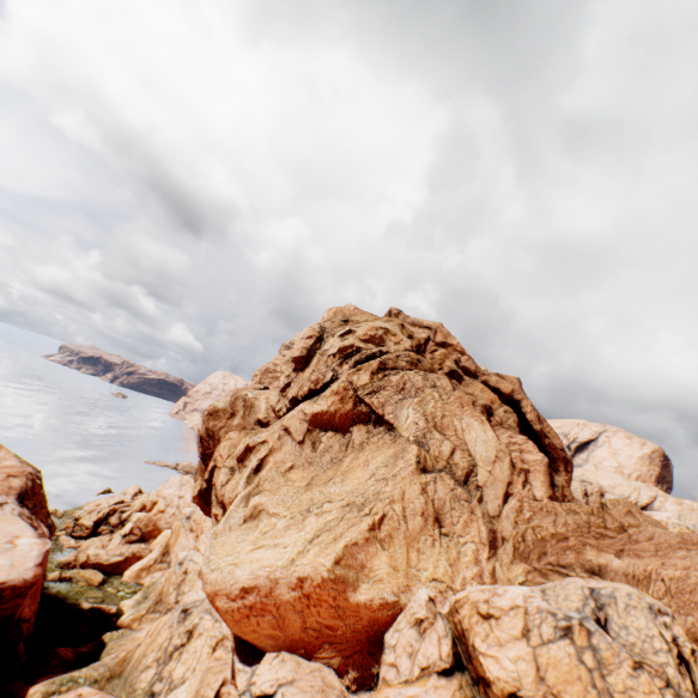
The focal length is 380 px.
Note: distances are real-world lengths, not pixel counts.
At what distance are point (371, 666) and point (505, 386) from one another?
1013 inches

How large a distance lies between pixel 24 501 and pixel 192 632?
16605 millimetres

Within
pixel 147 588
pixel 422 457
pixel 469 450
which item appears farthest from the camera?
pixel 147 588

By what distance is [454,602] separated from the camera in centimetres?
1830

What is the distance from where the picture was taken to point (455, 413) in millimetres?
29508

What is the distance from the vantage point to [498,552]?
2417 centimetres

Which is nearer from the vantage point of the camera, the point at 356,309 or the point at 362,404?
the point at 362,404

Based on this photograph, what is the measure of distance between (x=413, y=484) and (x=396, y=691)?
1045 centimetres

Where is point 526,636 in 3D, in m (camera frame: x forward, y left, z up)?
(16.24, -7.75, -12.60)

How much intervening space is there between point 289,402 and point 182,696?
731 inches

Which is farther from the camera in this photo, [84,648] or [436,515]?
[84,648]

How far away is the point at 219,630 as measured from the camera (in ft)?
71.9

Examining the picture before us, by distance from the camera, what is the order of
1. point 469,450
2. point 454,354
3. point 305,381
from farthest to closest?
1. point 454,354
2. point 305,381
3. point 469,450

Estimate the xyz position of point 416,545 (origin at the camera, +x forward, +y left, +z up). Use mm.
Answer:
(22095, -3961, -11610)

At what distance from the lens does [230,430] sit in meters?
43.1

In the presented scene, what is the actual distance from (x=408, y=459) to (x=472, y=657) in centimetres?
1088

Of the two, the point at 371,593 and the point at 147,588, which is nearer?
the point at 371,593

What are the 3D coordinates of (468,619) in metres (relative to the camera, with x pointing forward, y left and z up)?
(17.52, -5.63, -12.75)

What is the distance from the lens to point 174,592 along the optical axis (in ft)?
115

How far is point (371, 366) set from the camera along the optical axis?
1191 inches

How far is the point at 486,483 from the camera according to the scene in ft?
88.6

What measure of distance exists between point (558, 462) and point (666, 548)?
17.0 metres

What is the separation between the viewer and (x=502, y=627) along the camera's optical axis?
1683 centimetres
